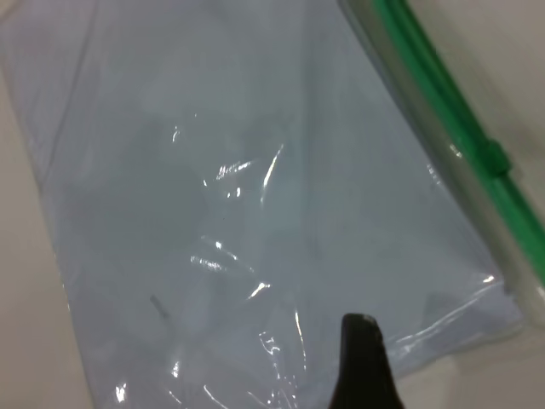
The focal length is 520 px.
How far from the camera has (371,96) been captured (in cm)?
22.3

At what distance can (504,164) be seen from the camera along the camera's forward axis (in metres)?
0.185

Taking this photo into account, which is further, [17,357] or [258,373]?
[17,357]

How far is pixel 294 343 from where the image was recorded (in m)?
0.229

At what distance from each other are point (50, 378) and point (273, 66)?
0.222 metres

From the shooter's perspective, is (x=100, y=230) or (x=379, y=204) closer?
(x=379, y=204)

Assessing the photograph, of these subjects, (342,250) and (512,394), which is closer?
(512,394)

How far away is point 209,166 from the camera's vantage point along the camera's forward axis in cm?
26.2

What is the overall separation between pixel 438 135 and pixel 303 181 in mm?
61

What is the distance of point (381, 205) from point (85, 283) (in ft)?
0.587

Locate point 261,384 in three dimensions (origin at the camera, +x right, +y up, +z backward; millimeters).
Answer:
(-3, -80, -236)

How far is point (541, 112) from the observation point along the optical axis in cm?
19.1

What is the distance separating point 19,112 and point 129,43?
0.102m

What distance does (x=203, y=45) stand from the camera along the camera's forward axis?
0.271 metres

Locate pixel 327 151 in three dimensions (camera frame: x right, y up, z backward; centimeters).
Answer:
(2.6, 2.6, -23.0)

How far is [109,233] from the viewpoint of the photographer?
293mm

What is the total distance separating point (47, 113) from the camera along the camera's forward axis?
1.081ft

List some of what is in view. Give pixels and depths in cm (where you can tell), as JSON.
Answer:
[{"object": "slider", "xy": [495, 158], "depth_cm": 18.6}, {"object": "bag", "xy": [238, 170], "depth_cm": 25.3}, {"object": "zipper", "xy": [442, 102]}]
